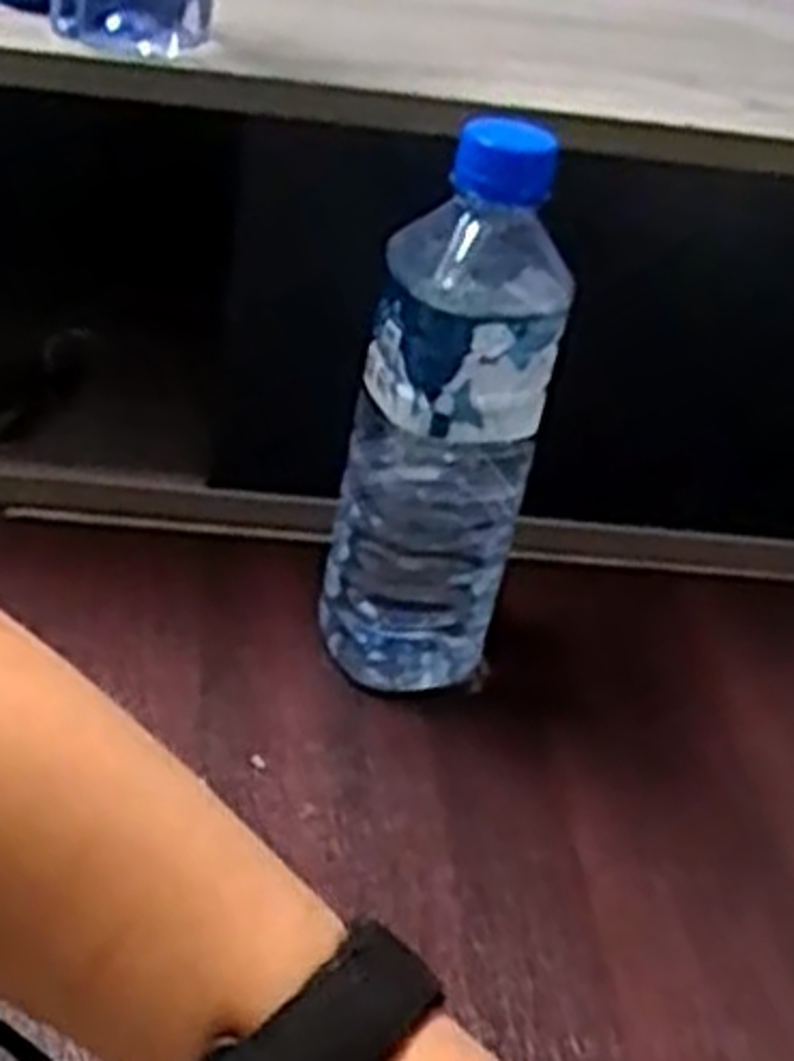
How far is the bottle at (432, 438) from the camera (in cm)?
54.2
